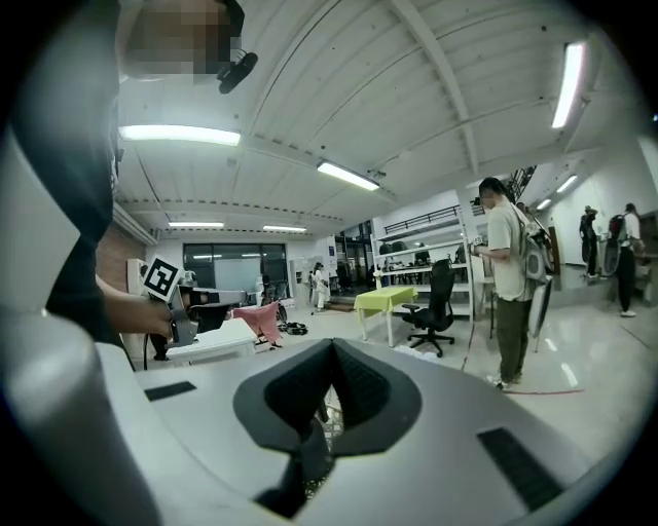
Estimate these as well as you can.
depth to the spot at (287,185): 264.6 cm
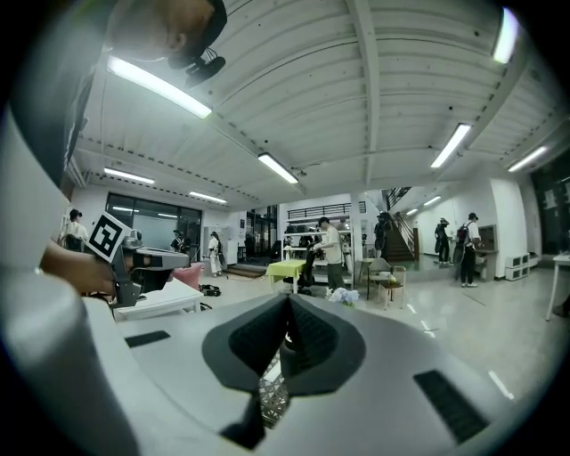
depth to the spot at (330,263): 239.7 cm
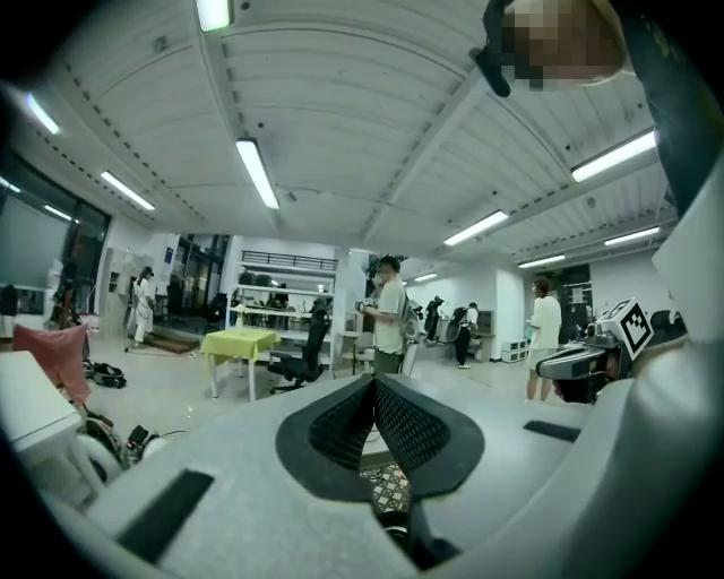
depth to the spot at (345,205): 267.5 cm
